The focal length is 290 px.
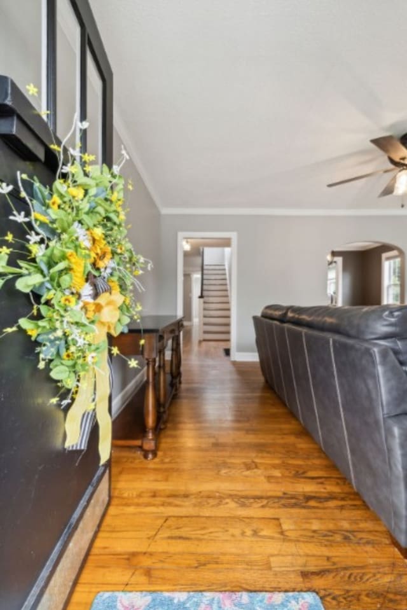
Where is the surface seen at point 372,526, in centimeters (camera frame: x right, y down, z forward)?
(73, 95, 124)

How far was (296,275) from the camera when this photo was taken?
4801 mm

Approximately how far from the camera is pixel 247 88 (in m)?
2.06

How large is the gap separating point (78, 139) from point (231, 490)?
1621 mm

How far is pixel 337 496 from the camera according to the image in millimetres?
1418

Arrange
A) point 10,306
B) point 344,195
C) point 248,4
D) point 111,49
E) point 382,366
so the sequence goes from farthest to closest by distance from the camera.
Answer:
point 344,195
point 111,49
point 248,4
point 382,366
point 10,306

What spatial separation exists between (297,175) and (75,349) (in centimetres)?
354

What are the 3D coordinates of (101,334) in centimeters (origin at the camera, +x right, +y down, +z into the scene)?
(-31, 9, 88)

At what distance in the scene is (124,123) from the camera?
2479mm

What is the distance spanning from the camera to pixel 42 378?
0.79 metres

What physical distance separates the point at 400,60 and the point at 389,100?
384 mm

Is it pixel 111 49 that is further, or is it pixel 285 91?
pixel 285 91

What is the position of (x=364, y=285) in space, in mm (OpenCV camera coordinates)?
(4435, -525, 7953)

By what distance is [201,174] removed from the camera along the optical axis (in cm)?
349

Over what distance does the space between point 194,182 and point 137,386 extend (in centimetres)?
260

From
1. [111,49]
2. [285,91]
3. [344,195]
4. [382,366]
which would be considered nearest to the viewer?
[382,366]

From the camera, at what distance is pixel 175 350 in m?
2.98

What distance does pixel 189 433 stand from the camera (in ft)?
6.82

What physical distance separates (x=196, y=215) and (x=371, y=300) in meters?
5.57

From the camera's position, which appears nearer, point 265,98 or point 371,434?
point 371,434

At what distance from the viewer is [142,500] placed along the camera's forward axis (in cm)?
139

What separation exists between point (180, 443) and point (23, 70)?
2.07 meters

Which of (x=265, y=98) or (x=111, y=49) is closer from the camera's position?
(x=111, y=49)
